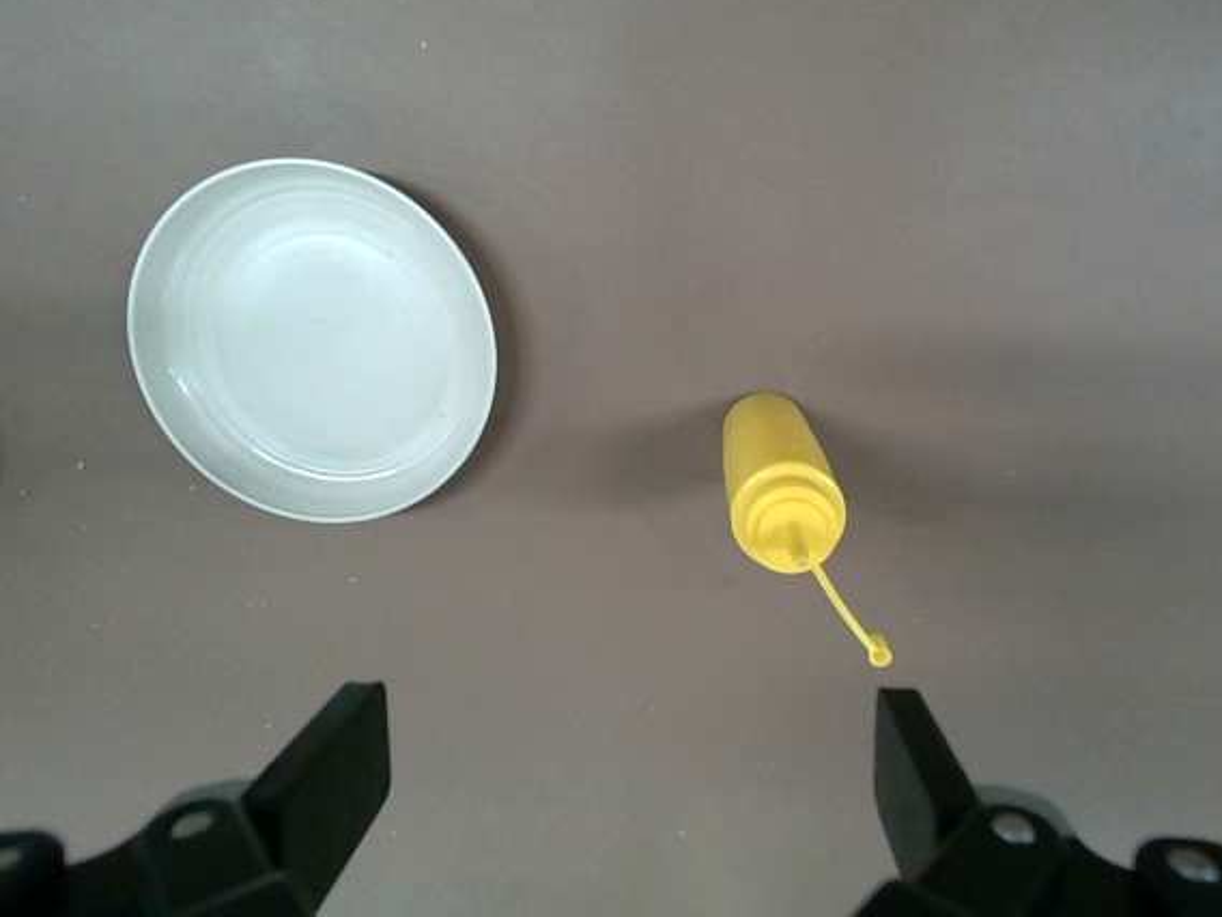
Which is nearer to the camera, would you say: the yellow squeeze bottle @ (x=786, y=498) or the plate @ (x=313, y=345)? The yellow squeeze bottle
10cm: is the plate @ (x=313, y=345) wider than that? Yes
